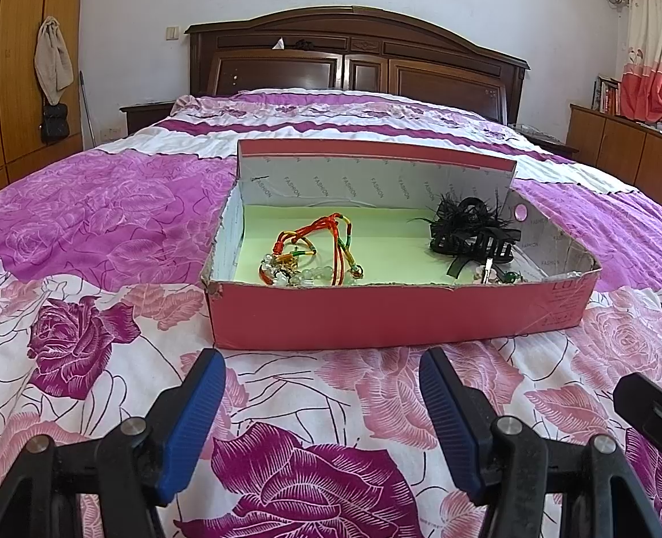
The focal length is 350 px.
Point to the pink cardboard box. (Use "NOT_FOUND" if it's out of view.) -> (x=392, y=319)
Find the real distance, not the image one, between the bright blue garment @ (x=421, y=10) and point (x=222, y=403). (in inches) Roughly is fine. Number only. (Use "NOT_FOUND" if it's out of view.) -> NOT_FOUND
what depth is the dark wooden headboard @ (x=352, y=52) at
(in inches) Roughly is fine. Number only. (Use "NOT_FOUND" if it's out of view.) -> 68
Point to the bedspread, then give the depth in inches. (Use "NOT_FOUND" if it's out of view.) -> (x=302, y=511), 4 inches
